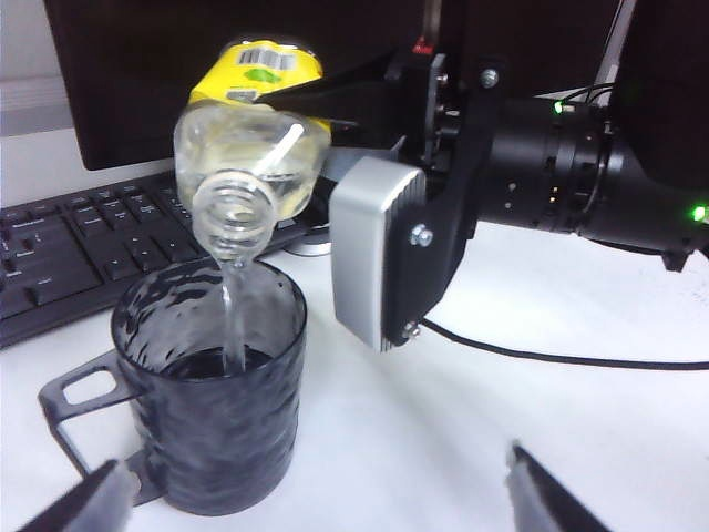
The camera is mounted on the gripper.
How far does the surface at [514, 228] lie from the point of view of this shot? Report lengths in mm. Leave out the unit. 477
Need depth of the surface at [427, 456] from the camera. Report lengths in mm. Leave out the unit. 271
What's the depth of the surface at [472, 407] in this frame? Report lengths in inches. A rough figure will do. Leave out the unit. 12
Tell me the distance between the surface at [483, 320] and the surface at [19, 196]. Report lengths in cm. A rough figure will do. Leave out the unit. 36
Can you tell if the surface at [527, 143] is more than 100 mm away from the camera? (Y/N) Y
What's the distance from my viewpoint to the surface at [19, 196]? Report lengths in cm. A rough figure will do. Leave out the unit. 38
